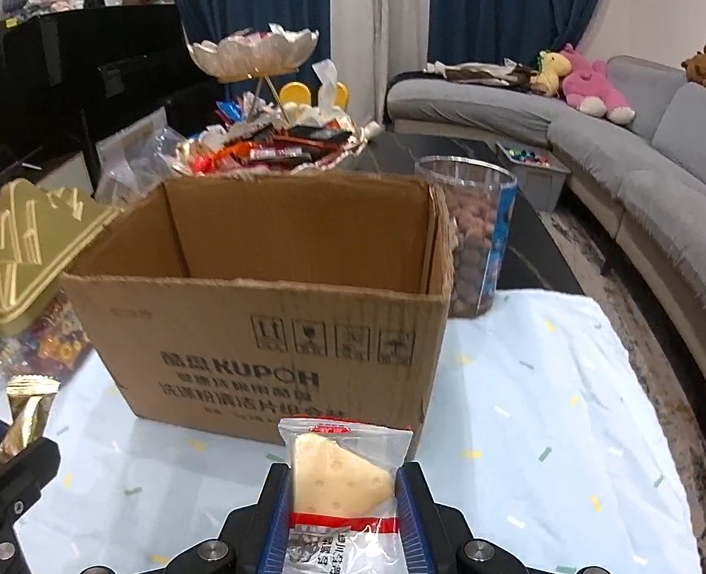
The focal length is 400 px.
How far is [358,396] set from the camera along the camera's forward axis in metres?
0.224

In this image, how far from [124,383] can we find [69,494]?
0.108 meters

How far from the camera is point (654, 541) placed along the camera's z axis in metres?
0.193

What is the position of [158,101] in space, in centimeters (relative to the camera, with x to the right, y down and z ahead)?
(-94.6, -97.6, 171.1)

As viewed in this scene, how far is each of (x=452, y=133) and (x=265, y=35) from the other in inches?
57.79

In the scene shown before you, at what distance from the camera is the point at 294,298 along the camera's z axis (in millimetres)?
187

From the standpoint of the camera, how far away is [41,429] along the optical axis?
0.128 m

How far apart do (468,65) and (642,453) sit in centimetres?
228.2

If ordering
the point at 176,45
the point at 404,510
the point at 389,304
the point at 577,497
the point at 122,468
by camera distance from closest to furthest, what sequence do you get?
the point at 404,510 < the point at 389,304 < the point at 577,497 < the point at 122,468 < the point at 176,45

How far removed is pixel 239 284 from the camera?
188 millimetres

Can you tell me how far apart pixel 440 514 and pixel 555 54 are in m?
2.716

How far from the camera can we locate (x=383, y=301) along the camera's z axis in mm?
180

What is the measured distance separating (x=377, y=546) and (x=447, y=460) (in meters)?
0.191

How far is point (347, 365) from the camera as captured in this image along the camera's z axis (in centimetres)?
20.9

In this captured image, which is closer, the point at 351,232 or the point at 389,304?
the point at 389,304

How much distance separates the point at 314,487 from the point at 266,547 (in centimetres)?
3.9

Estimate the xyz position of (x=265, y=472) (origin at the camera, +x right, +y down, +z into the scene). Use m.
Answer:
(-0.063, 0.130, 0.261)

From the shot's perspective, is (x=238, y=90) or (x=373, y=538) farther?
(x=238, y=90)

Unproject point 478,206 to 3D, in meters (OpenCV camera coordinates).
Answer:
(0.108, -0.073, 0.336)

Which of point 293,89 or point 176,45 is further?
point 176,45

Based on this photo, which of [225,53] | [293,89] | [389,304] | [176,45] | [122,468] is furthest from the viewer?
[176,45]

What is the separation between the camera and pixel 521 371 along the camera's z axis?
0.339 m

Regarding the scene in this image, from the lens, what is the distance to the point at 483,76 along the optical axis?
180.3cm
